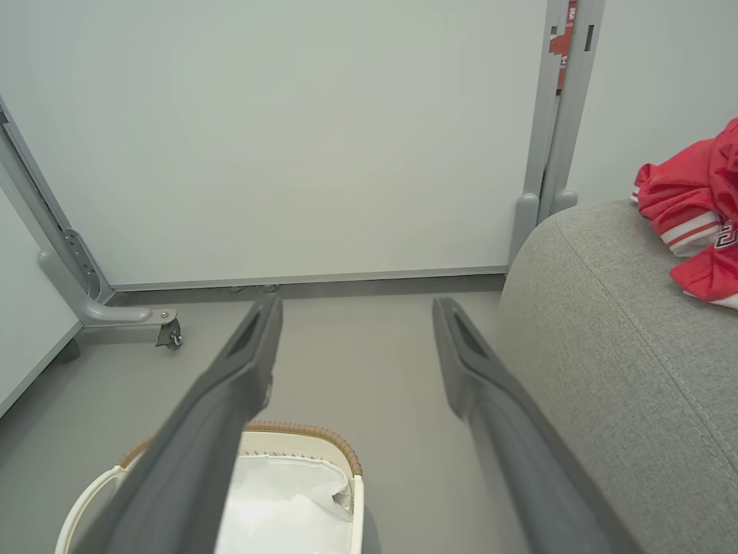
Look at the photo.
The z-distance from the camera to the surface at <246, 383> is 0.082 m.
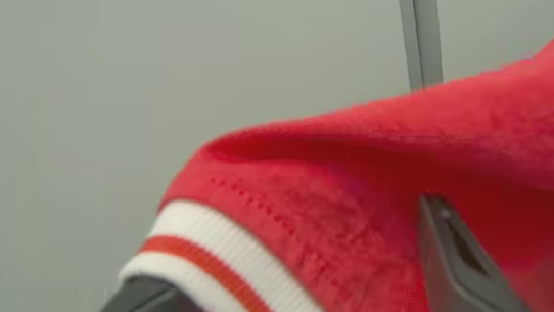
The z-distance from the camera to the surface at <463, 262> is 0.091 m.
